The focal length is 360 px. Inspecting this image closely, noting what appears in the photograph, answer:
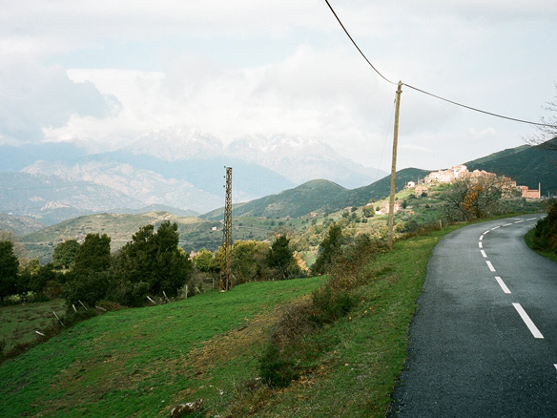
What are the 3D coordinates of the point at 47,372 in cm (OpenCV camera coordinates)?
(-1213, 865, 2034)

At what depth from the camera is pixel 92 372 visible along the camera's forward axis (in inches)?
733

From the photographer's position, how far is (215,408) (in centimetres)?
1020

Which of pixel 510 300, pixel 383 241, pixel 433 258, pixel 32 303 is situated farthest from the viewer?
pixel 32 303

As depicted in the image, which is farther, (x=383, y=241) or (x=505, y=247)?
(x=383, y=241)

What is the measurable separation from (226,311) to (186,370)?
27.5 feet

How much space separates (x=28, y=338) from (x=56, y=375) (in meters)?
23.3

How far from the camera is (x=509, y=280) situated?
11528 millimetres

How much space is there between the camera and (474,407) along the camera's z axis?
185 inches

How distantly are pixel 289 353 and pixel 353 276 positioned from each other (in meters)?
6.59

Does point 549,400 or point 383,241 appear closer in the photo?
point 549,400

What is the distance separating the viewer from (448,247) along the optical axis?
65.9 ft

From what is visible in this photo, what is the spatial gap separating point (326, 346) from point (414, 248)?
47.7 ft

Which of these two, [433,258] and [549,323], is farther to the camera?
[433,258]

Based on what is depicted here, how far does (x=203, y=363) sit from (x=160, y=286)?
3878 centimetres

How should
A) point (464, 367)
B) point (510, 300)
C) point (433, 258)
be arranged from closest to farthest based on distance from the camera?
1. point (464, 367)
2. point (510, 300)
3. point (433, 258)

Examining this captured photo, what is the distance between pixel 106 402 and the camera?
14.7 m

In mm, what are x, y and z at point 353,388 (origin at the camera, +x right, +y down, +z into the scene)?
(1300, 3080, 6121)

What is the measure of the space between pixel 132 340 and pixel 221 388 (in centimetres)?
1238

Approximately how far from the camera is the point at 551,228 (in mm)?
19906

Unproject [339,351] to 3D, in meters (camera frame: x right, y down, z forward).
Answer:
(1.44, 3.34, 8.38)

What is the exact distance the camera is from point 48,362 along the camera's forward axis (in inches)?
867

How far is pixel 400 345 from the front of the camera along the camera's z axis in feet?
23.7
